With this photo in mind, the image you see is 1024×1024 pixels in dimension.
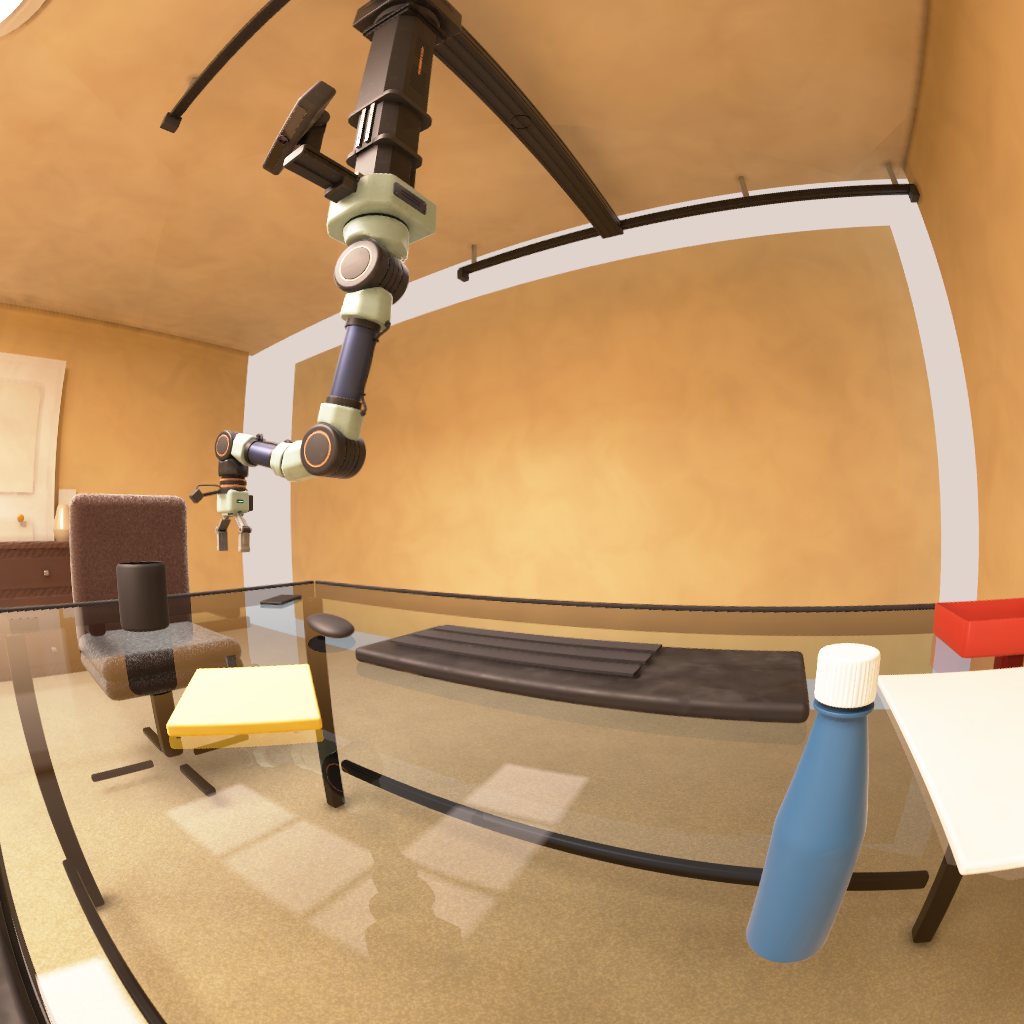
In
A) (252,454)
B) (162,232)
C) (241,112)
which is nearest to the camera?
(252,454)

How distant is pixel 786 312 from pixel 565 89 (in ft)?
5.645

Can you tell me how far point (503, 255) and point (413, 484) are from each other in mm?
1845

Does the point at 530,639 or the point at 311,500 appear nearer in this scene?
the point at 530,639

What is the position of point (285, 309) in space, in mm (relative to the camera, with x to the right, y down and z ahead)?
(-1757, -1571, 3336)

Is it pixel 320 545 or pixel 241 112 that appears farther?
pixel 320 545

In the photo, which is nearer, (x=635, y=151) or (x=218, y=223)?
(x=635, y=151)

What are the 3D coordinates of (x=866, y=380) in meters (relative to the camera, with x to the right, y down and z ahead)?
(1.927, -0.715, 2.139)

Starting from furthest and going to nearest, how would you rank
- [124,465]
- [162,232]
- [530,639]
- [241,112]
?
[124,465], [162,232], [241,112], [530,639]

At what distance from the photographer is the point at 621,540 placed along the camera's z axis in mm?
2887

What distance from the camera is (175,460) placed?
350.3 centimetres

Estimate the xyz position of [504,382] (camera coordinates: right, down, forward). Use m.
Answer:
(-0.051, -0.889, 3.312)

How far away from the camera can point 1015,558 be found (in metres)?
1.095

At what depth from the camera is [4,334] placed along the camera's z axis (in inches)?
81.52

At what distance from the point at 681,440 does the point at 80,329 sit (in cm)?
448.9

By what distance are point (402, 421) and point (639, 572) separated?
7.101ft

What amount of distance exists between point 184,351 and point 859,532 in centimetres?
514.4

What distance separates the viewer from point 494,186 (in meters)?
2.113

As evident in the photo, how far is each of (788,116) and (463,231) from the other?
1857mm

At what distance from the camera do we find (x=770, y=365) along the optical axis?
242.4 centimetres

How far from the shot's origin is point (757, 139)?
1.584 metres

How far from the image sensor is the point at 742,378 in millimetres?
2511

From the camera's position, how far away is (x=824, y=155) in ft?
5.154
